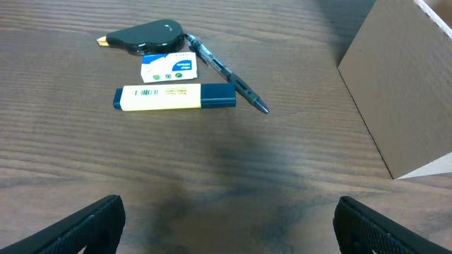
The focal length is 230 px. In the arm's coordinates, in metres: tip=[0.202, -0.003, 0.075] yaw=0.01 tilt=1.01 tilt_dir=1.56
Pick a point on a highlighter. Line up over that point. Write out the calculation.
Highlighter: pixel (152, 97)
Where the gripper would land: (222, 235)
Error right in the picture ≈ -0.068 m
Error up in the picture ≈ 0.116 m
Picture right, in the arm's axes = (cos(yaw), sin(yaw)) = (cos(0.01), sin(0.01)) = (1.000, 0.010)
Picture up, in the arm's axes = (-sin(yaw), cos(yaw)) = (-0.010, 1.000)
Move = error right × picture right + error up × picture up = -0.068 × (1.000, 0.010) + 0.116 × (-0.010, 1.000) = (-0.069, 0.115) m
New position = tip + move = (0.202, -0.003) + (-0.069, 0.115) = (0.133, 0.112) m
Distance to move = √((-0.069)² + 0.115²) = 0.134 m
Lined up before moving (within 0.02 m)? 0.134 ≥ 0.02, so no
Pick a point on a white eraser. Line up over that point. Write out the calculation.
White eraser: pixel (165, 67)
Where the gripper would land: (222, 235)
Error right in the picture ≈ -0.060 m
Error up in the picture ≈ 0.153 m
Picture right, in the arm's axes = (cos(yaw), sin(yaw)) = (cos(0.01), sin(0.01)) = (1.000, 0.010)
Picture up, in the arm's axes = (-sin(yaw), cos(yaw)) = (-0.010, 1.000)
Move = error right × picture right + error up × picture up = -0.060 × (1.000, 0.010) + 0.153 × (-0.010, 1.000) = (-0.062, 0.152) m
New position = tip + move = (0.202, -0.003) + (-0.062, 0.152) = (0.140, 0.149) m
Distance to move = √((-0.062)² + 0.152²) = 0.164 m
Lined up before moving (within 0.02 m)? 0.164 ≥ 0.02, so no
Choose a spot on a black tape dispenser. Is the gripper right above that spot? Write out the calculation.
Black tape dispenser: pixel (154, 37)
Where the gripper would land: (222, 235)
Error right in the picture ≈ -0.080 m
Error up in the picture ≈ 0.197 m
Picture right, in the arm's axes = (cos(yaw), sin(yaw)) = (cos(0.01), sin(0.01)) = (1.000, 0.010)
Picture up, in the arm's axes = (-sin(yaw), cos(yaw)) = (-0.010, 1.000)
Move = error right × picture right + error up × picture up = -0.080 × (1.000, 0.010) + 0.197 × (-0.010, 1.000) = (-0.082, 0.196) m
New position = tip + move = (0.202, -0.003) + (-0.082, 0.196) = (0.120, 0.193) m
Distance to move = √((-0.082)² + 0.196²) = 0.212 m
Lined up (within 0.02 m)? 0.212 ≥ 0.02, so no
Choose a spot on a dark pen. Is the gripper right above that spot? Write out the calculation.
Dark pen: pixel (196, 46)
Where the gripper would land: (222, 235)
Error right in the picture ≈ -0.033 m
Error up in the picture ≈ 0.194 m
Picture right, in the arm's axes = (cos(yaw), sin(yaw)) = (cos(0.01), sin(0.01)) = (1.000, 0.010)
Picture up, in the arm's axes = (-sin(yaw), cos(yaw)) = (-0.010, 1.000)
Move = error right × picture right + error up × picture up = -0.033 × (1.000, 0.010) + 0.194 × (-0.010, 1.000) = (-0.035, 0.194) m
New position = tip + move = (0.202, -0.003) + (-0.035, 0.194) = (0.167, 0.191) m
Distance to move = √((-0.035)² + 0.194²) = 0.197 m
Lined up (within 0.02 m)? 0.197 ≥ 0.02, so no
